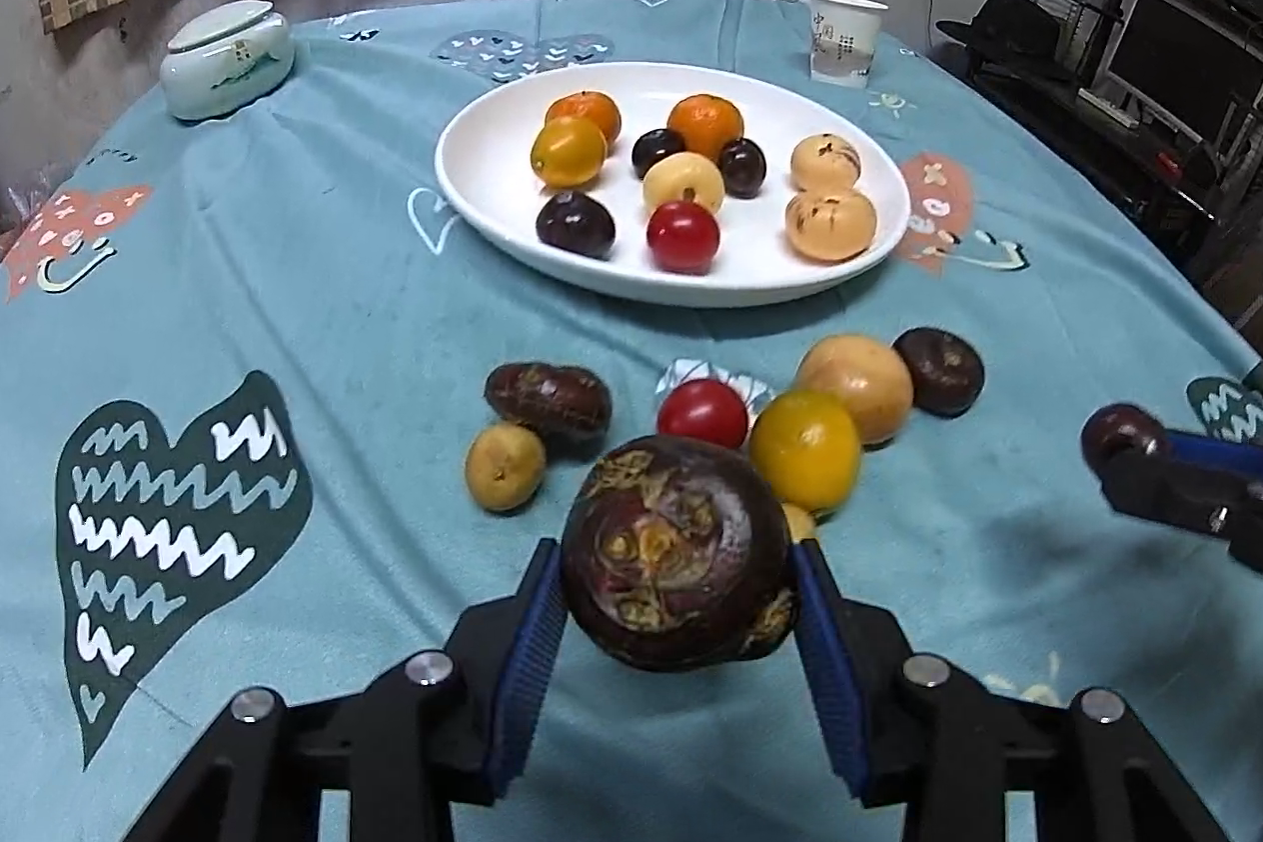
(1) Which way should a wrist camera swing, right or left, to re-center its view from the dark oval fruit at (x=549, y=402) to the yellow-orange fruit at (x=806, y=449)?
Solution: right
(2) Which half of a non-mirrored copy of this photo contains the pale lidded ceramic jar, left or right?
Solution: left
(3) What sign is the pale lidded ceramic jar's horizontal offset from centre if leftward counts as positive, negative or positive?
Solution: positive
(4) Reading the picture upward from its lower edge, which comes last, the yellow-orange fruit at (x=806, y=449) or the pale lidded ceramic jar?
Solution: the pale lidded ceramic jar
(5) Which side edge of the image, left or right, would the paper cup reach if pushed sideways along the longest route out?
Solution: left
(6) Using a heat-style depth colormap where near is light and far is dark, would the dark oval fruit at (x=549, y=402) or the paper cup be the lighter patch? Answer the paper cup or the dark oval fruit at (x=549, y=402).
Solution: the dark oval fruit
